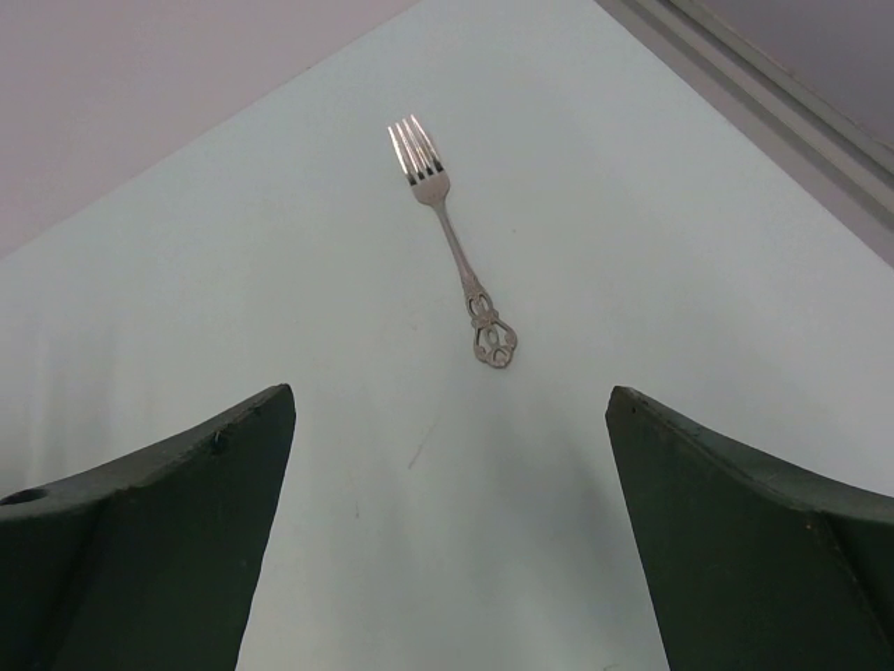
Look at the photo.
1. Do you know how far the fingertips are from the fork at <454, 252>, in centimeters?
About 21.2 centimeters
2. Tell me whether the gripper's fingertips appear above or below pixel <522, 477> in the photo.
Above
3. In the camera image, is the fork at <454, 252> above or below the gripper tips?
Above
